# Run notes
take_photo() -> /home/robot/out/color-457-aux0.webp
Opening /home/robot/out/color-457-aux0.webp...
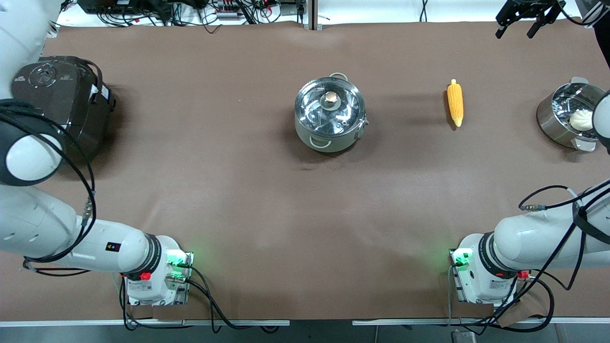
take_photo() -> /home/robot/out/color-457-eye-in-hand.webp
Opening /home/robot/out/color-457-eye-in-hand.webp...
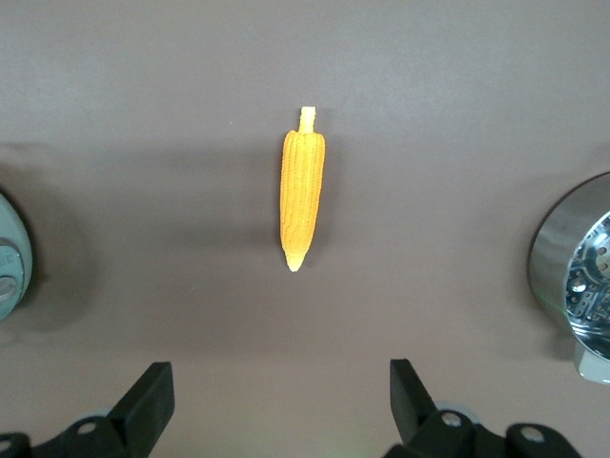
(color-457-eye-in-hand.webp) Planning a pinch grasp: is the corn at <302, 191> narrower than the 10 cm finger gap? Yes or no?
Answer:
yes
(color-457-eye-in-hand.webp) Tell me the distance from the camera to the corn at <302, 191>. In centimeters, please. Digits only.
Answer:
44.2
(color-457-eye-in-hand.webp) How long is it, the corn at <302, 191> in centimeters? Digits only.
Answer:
21.1
